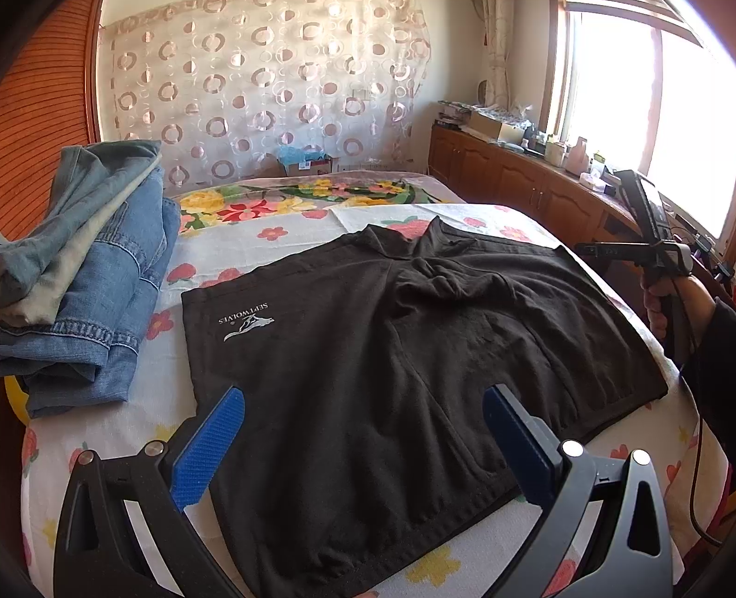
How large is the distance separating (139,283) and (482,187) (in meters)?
1.848

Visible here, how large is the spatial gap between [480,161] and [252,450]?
75.31 inches

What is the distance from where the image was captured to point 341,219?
0.351 m

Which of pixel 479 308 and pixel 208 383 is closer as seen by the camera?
pixel 208 383

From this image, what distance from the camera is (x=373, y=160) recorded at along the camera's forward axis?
6.351ft

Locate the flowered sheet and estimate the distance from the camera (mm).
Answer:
(286, 230), 323 mm

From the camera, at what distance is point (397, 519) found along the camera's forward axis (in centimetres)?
10.8

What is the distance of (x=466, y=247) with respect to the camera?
1.007ft

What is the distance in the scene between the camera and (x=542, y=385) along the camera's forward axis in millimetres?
169

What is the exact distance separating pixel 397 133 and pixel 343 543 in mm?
2207

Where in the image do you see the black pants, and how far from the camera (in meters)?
[393,369], 0.177 meters

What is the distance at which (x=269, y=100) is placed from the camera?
4.796 feet

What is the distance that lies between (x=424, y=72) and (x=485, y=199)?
107.6 cm

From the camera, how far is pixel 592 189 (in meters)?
0.991

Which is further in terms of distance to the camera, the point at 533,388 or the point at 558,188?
the point at 558,188

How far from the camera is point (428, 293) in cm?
22.2

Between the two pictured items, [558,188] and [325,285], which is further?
[558,188]

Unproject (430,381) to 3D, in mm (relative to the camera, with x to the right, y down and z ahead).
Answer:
(40, 52, 174)

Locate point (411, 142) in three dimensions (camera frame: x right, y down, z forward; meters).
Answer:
(0.333, -1.193, 1.939)
